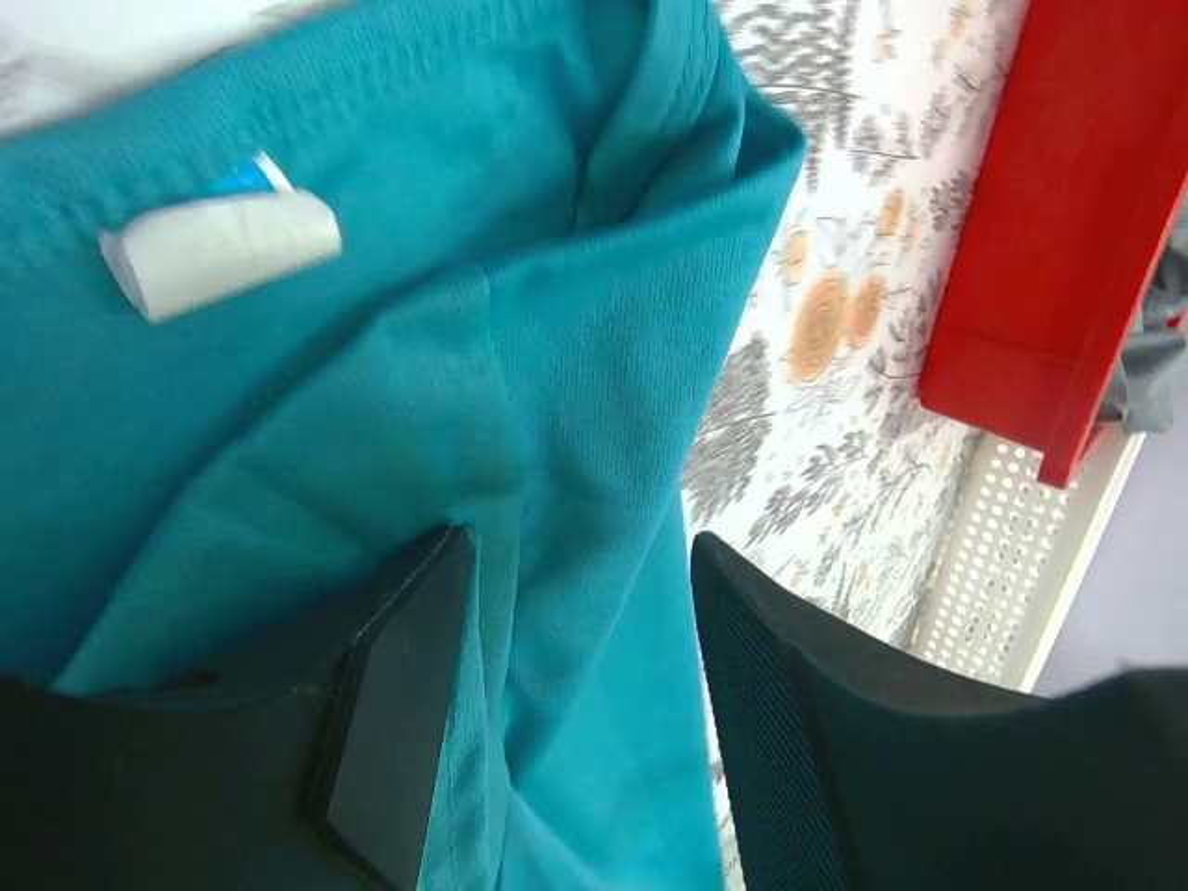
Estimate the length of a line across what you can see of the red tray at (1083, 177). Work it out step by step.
Real size ≈ 7.6 cm
Edge pixels: (974, 199), (1157, 254)
Size in the image = √((1157 − 974)² + (254 − 199)²) = 191 px
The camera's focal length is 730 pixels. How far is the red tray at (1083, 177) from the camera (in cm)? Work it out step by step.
Depth = focal length × real size / size in the image = 730 × 7.6 / 191 = 29.0 cm
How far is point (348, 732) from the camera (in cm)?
7.8
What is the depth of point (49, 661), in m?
0.10
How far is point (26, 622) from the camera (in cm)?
9.5
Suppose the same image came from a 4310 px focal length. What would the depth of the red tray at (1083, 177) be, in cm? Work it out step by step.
Depth = focal length × real size / size in the image = 4310 × 7.6 / 191 = 171.5 cm
